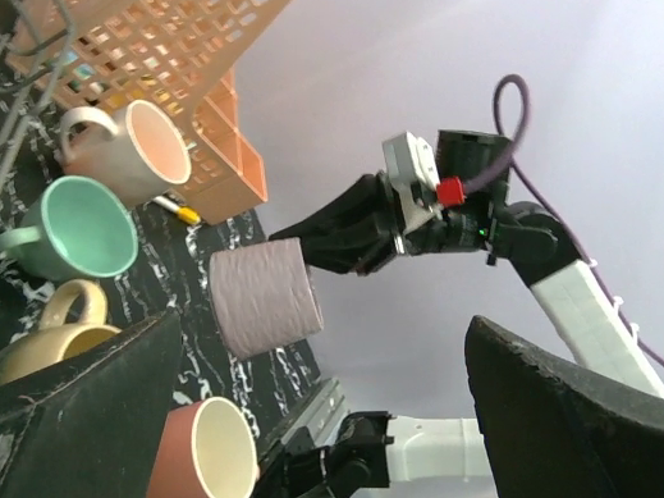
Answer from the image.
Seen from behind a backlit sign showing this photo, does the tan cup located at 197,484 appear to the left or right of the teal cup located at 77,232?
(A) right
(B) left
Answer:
B
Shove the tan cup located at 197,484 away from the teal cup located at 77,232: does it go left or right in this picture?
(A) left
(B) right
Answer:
B
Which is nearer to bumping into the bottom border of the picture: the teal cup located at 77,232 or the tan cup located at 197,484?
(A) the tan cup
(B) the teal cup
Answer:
A
